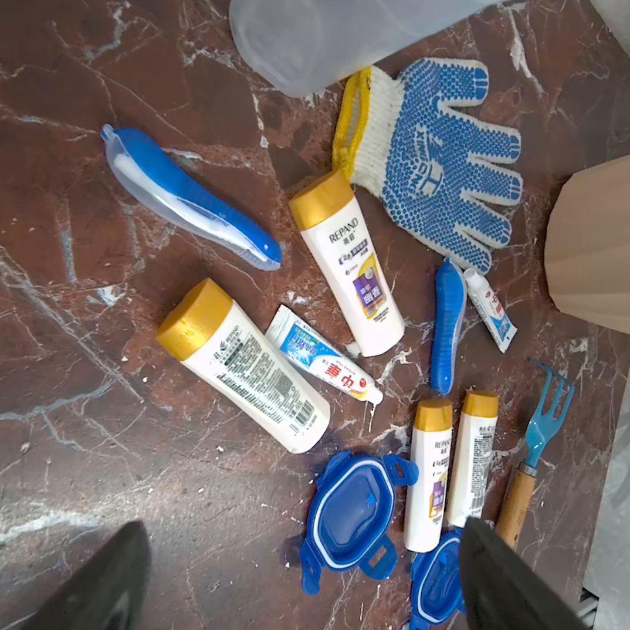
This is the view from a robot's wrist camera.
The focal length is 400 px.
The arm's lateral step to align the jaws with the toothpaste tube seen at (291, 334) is 0.007 m to the left.
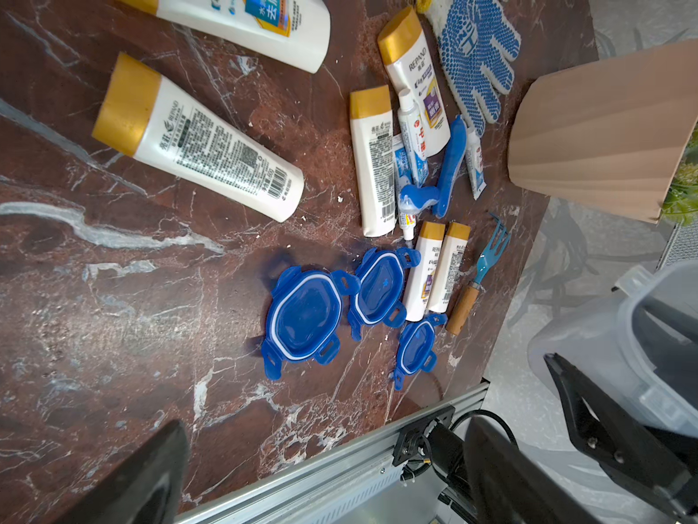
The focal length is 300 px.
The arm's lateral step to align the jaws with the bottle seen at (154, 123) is 0.086 m to the left.
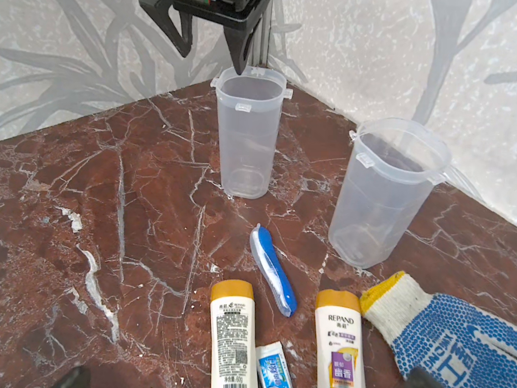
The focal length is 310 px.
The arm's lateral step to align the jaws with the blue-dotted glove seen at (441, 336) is 0.190 m to the right.
